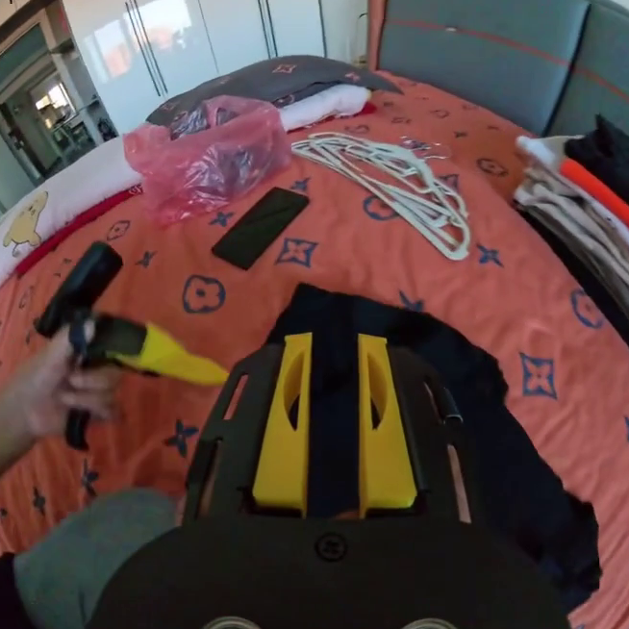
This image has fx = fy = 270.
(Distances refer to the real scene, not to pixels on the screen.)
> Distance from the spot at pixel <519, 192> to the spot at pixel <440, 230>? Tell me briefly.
Somewhere around 19.5 centimeters.
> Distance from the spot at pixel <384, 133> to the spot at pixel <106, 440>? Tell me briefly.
Best guess: 89.5 centimeters.
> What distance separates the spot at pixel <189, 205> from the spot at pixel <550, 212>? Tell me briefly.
About 67.5 centimeters apart.
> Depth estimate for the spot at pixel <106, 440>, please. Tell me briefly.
About 28.7 centimeters from the camera.
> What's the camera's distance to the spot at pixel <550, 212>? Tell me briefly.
Looks like 34.5 centimeters.
